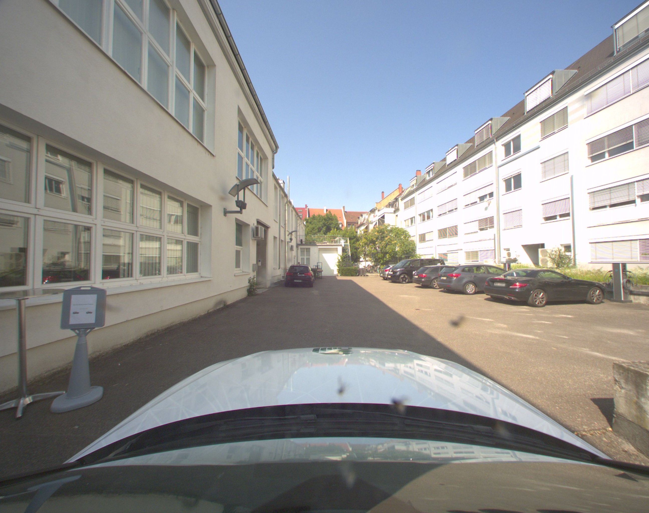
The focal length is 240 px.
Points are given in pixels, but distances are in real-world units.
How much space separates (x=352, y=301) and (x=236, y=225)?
598 centimetres

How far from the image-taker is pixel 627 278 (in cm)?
908

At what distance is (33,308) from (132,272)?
214cm

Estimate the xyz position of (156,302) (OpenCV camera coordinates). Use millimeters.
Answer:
(-3485, 943, 4898)

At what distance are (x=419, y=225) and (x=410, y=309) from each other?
3102 centimetres

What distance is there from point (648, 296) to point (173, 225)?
15.7m

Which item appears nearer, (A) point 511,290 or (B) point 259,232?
(A) point 511,290

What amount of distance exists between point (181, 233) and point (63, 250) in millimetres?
2242

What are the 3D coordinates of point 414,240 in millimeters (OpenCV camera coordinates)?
(13373, -2217, 37842)

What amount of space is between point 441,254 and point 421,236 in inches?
221

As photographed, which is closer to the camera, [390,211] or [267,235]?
[267,235]

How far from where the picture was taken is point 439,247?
3145 cm

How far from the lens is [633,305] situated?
8.17 metres

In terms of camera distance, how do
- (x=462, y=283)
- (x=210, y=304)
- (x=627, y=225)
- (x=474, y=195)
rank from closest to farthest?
1. (x=210, y=304)
2. (x=462, y=283)
3. (x=627, y=225)
4. (x=474, y=195)

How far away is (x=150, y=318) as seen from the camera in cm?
482

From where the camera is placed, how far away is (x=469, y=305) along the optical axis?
8702 millimetres

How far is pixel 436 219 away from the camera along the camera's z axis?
32143 millimetres

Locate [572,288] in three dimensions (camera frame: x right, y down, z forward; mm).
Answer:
(8713, 1176, 8688)

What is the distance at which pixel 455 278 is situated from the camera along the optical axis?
1150cm

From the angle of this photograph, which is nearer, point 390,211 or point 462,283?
point 462,283

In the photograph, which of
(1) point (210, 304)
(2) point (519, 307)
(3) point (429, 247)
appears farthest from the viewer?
(3) point (429, 247)

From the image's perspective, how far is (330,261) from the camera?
31578 mm

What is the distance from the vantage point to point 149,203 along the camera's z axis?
18.3 ft
